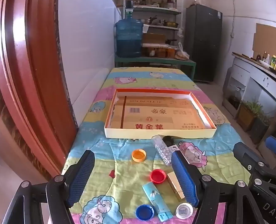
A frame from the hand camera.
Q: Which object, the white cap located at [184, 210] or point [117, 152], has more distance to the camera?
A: point [117, 152]
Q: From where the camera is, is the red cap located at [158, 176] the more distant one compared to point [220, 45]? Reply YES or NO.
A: NO
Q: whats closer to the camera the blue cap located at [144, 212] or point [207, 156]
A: the blue cap located at [144, 212]
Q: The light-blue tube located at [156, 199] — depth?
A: 18.7 centimeters
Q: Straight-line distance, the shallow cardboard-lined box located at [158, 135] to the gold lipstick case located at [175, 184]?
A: 13.4 centimeters
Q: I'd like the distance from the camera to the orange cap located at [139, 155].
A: 27.5 centimeters
